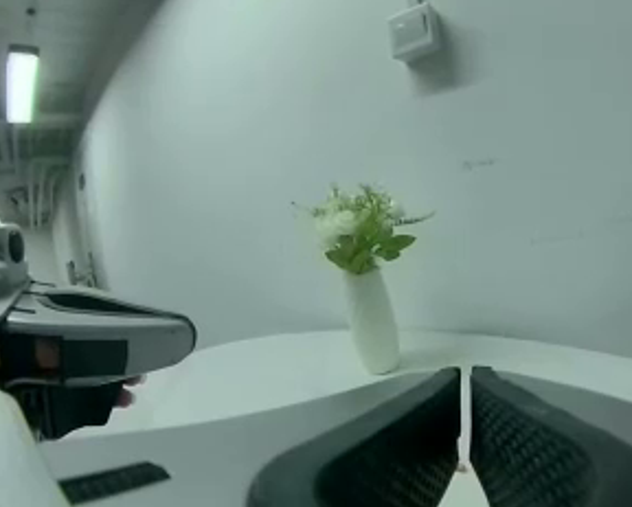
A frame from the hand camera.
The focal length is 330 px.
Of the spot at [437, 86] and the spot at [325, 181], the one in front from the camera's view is the spot at [437, 86].
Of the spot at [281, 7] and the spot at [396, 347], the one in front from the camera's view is the spot at [396, 347].
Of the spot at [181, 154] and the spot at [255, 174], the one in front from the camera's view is the spot at [255, 174].
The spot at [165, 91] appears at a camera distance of 54 inches.
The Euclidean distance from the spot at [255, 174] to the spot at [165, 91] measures 30 inches.
